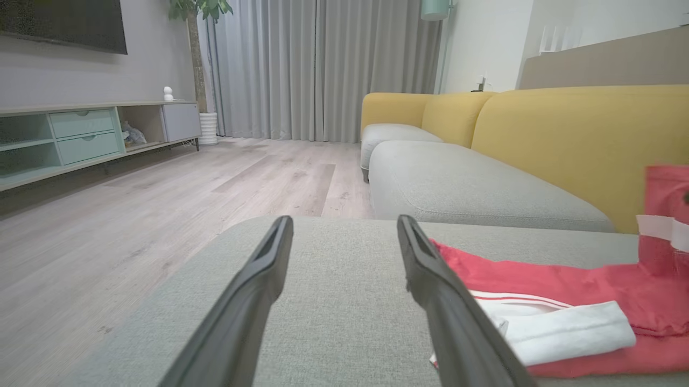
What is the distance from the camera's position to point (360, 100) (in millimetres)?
3508

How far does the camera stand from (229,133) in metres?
3.68

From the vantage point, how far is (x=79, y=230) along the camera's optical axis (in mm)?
1101

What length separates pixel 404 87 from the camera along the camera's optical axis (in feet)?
11.29

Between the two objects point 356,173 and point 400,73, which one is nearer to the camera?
point 356,173

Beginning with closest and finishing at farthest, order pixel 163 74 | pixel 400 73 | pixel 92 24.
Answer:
pixel 92 24 → pixel 163 74 → pixel 400 73

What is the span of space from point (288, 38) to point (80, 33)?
2172mm

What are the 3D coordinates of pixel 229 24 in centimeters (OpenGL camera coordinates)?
(-142.6, 226.3, -321.0)

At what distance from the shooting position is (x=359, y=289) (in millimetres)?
289

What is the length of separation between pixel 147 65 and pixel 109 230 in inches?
79.02

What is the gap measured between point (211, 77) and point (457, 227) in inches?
154.93

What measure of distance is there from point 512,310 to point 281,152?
2793mm

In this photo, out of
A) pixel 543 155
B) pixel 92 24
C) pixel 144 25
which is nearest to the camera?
pixel 543 155

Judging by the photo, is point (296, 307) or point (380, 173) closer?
point (296, 307)

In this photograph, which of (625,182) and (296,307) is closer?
(296,307)

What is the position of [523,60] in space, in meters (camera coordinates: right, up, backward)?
(1.126, 0.906, -1.593)

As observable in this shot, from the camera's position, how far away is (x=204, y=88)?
288.4 cm

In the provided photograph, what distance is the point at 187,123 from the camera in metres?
2.45

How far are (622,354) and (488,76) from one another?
2.30 meters

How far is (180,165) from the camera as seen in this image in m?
2.17

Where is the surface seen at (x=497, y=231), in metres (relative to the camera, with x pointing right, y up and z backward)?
(0.262, -0.047, -0.444)

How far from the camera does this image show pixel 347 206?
149.3 cm

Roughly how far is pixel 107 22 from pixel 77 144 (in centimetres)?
104.4
